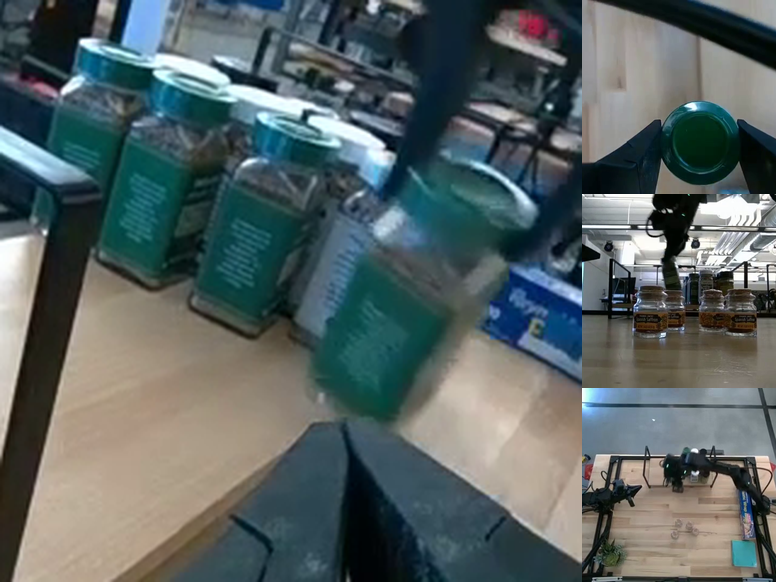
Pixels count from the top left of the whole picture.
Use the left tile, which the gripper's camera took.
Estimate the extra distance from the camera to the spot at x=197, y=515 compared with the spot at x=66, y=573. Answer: By about 4.8 centimetres.
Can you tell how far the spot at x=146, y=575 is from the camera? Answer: Roughly 26.4 centimetres from the viewpoint.
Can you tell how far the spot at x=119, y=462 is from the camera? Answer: About 29.7 centimetres.
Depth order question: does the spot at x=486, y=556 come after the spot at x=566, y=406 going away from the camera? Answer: no
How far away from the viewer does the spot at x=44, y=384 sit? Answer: About 13.6 centimetres.
